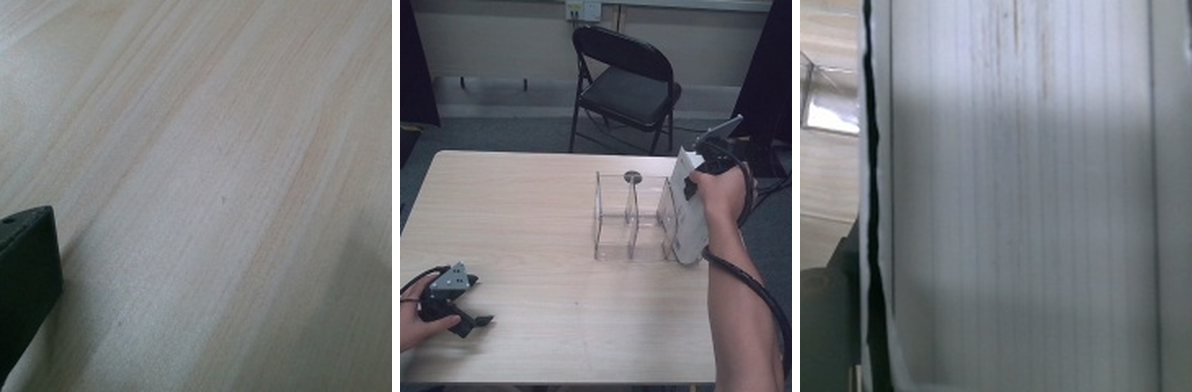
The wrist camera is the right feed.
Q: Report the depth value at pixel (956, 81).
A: 0.061 metres
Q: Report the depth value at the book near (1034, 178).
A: 0.062 metres
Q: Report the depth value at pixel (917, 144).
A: 0.062 metres
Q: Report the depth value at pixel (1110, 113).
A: 0.061 metres
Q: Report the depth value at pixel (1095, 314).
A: 0.063 metres
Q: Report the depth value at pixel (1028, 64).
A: 0.061 metres
